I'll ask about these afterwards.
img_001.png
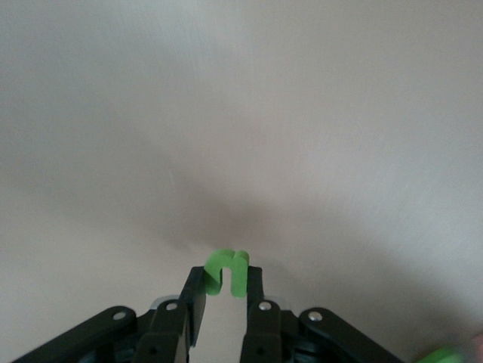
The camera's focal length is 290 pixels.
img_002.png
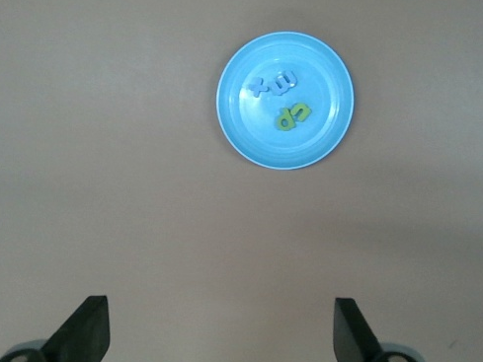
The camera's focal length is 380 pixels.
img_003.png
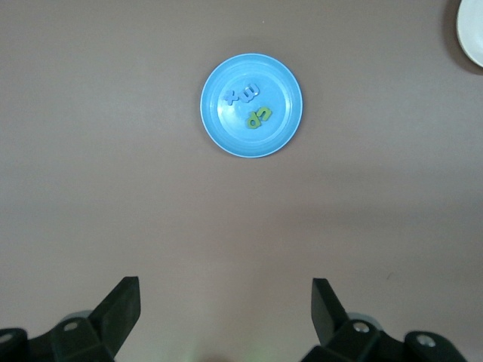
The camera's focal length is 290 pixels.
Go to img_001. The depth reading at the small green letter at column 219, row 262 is 0.148 m.
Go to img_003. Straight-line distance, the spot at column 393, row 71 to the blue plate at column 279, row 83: 0.228 m.
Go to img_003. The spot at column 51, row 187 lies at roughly 0.634 m from the camera.
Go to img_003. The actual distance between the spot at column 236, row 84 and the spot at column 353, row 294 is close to 0.523 m.
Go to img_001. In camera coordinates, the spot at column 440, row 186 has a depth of 0.178 m.
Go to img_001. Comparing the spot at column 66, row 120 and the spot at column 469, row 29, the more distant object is the spot at column 66, row 120.
